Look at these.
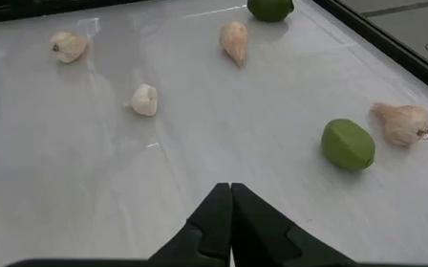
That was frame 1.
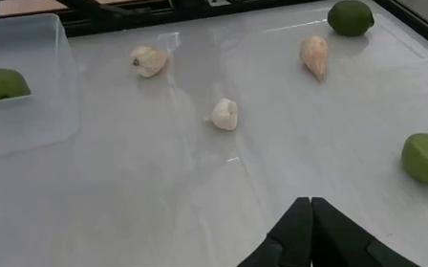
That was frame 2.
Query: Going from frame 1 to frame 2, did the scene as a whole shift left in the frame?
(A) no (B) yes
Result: A
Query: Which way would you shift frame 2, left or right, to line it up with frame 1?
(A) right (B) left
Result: B
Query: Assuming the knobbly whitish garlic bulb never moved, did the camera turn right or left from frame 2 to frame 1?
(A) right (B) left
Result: A
